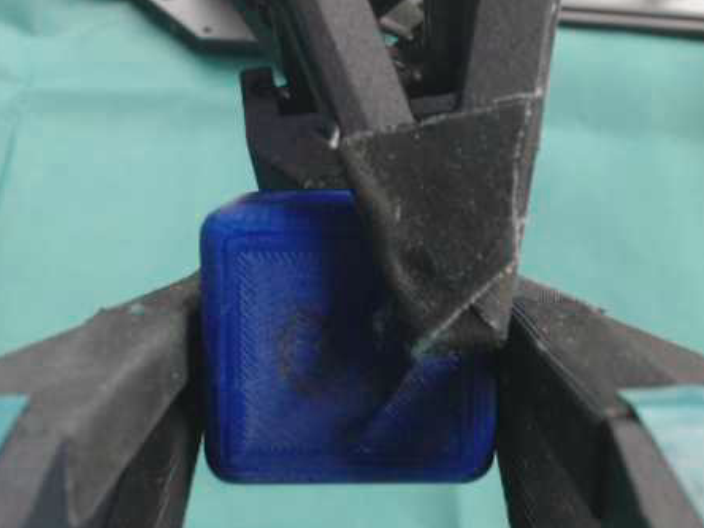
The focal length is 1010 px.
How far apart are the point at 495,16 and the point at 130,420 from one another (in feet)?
0.216

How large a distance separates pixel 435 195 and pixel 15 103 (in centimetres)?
49.4

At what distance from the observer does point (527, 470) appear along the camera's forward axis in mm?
137

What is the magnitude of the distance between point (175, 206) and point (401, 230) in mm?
426

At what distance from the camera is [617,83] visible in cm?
61.9

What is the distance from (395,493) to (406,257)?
346mm

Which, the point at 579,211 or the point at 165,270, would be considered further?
the point at 579,211

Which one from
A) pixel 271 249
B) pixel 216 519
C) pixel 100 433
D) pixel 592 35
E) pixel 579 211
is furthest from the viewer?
pixel 592 35

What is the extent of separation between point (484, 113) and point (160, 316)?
0.051 meters

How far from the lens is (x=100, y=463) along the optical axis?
107 mm

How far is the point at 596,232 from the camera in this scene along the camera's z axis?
55.0 centimetres

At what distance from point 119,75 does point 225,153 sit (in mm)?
85

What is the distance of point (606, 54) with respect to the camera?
2.076 ft

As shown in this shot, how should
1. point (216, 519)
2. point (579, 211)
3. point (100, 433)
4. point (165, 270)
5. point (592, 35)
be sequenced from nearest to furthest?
1. point (100, 433)
2. point (216, 519)
3. point (165, 270)
4. point (579, 211)
5. point (592, 35)

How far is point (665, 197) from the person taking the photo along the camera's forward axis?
571 millimetres

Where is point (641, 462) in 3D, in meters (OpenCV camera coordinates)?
(0.027, 0.019, 0.096)

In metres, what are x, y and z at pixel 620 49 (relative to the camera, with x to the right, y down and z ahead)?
(0.169, -0.135, 0.636)

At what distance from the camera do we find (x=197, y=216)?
52.9 centimetres

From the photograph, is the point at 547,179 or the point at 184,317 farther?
the point at 547,179

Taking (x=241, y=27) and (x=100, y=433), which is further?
(x=241, y=27)

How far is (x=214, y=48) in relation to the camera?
59.2 centimetres

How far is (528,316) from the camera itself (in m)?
0.138

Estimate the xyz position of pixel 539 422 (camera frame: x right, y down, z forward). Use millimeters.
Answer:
(23, 20, 125)
